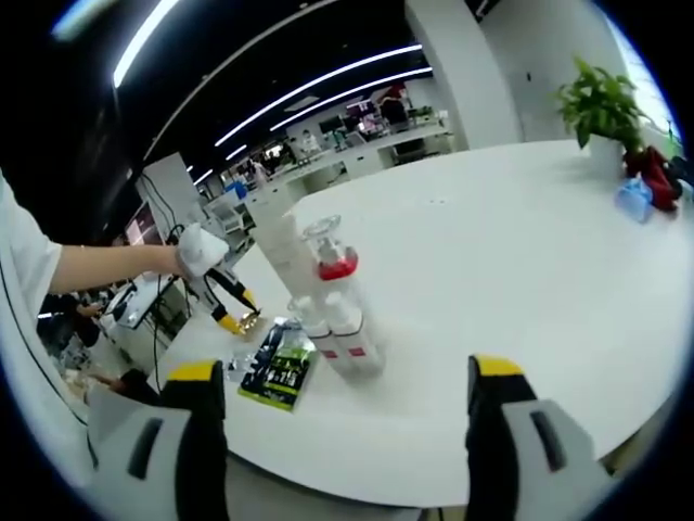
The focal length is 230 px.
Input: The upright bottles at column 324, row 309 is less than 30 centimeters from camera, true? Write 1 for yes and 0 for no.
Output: 1
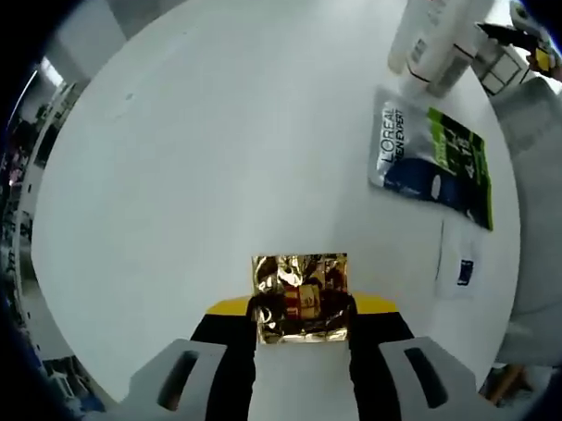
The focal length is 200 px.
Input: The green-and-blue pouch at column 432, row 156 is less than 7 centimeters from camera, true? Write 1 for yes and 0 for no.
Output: 0
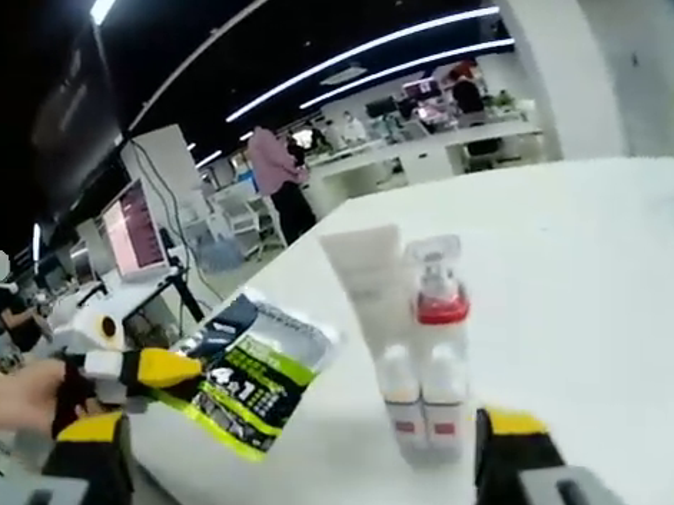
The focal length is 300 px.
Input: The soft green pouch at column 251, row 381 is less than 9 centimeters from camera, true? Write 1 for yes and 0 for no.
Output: 0
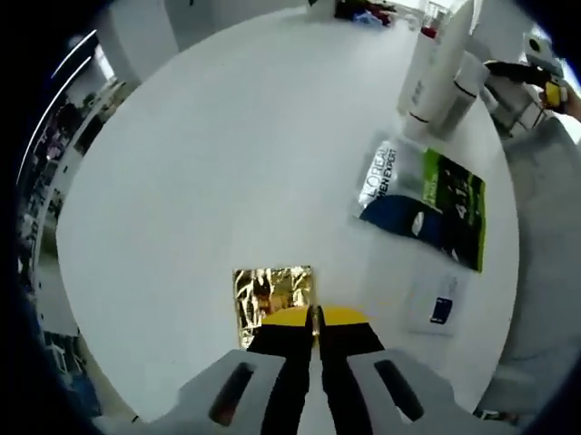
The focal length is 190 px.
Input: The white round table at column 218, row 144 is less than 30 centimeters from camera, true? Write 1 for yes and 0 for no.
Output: 1
